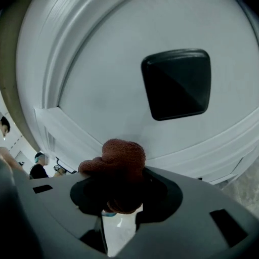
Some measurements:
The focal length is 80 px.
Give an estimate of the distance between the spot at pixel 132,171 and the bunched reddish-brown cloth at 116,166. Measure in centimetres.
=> 1.9
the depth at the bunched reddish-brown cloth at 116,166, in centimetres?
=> 7.9
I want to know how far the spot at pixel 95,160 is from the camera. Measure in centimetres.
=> 8.0
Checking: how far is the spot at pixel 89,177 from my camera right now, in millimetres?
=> 66
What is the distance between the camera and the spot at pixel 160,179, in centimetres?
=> 6.6
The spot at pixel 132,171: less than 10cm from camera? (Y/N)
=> Y
